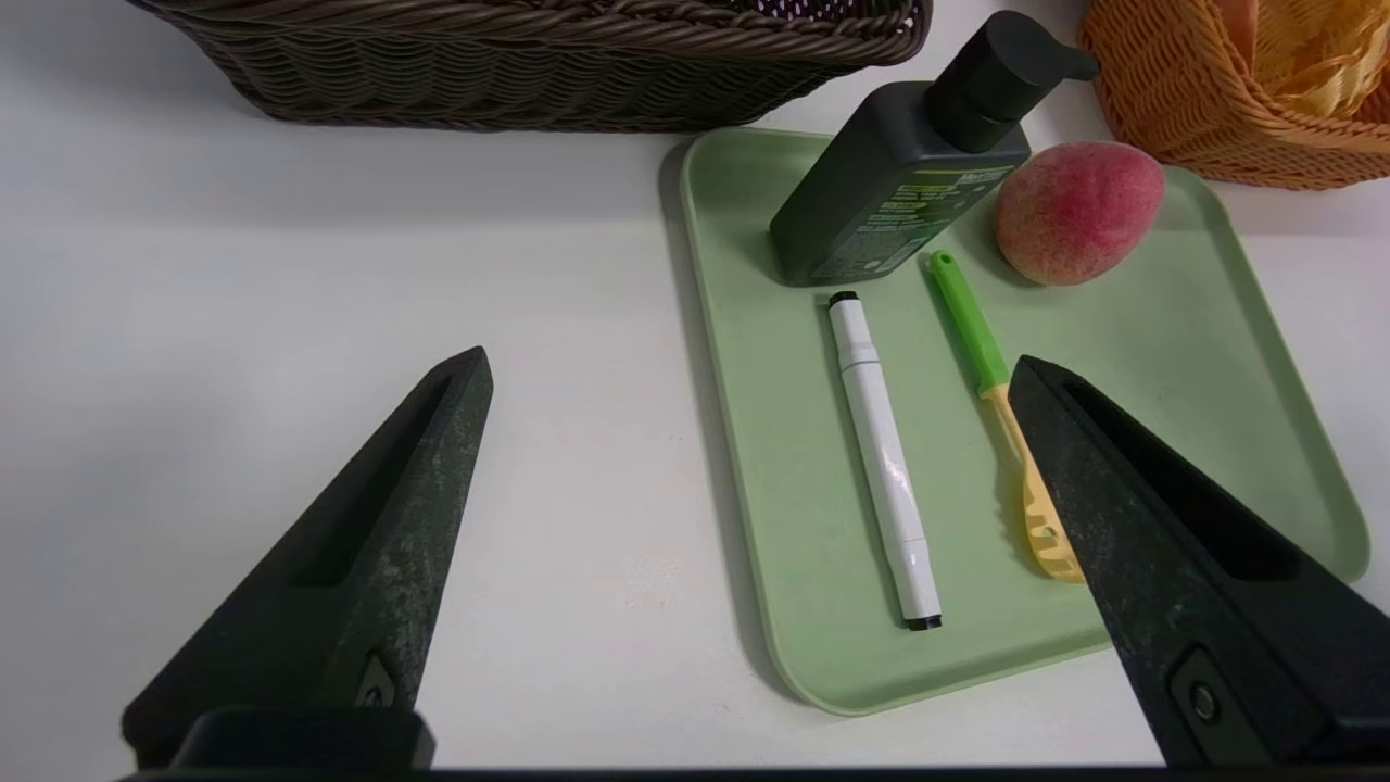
With columns numbered from the right edge, is the column shift that would bring the green tray seen at (x=1160, y=329) to the centre negative or positive?
Answer:
positive
To back away from the green tray seen at (x=1160, y=329), should the gripper move toward the right or left side of the image?
Answer:
left
